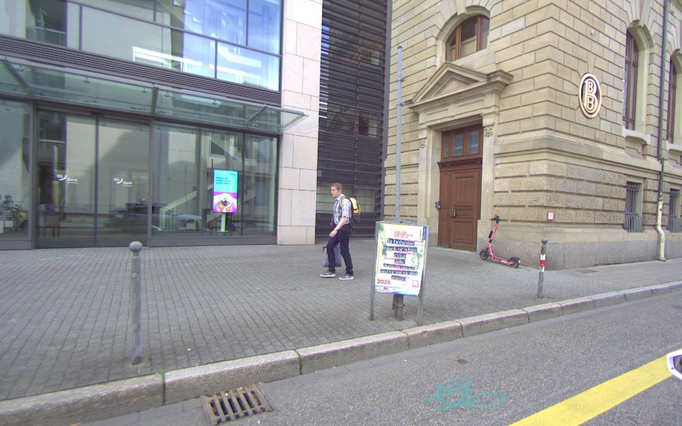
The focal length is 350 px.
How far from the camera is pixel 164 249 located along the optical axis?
8.74m

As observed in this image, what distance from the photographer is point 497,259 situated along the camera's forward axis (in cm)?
943

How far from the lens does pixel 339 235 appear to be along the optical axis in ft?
20.8

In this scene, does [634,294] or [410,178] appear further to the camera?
[410,178]

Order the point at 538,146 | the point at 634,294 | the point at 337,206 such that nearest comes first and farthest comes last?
1. the point at 337,206
2. the point at 634,294
3. the point at 538,146

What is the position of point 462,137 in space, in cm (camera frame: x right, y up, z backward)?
(402, 240, -1166)

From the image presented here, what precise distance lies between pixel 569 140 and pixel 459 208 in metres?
3.59

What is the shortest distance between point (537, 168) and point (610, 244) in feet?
13.8

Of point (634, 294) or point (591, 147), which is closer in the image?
point (634, 294)

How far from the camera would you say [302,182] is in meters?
11.3

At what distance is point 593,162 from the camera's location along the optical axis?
10340 mm

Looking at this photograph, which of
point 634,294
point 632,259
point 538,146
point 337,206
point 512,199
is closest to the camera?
point 337,206

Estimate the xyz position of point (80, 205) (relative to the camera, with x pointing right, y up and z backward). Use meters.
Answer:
(-17.11, 0.47, -23.21)

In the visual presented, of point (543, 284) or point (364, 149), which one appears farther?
point (364, 149)

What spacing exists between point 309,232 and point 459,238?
4982 mm

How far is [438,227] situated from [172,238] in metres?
8.50

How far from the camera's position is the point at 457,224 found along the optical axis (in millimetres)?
11778

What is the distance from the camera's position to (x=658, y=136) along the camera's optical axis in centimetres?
1284

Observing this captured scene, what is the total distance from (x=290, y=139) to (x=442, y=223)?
5.88 meters

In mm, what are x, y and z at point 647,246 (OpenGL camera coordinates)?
(10737, -1145, -12213)

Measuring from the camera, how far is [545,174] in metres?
9.08

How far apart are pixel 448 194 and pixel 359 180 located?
3.46 meters

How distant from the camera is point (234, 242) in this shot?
10.4m
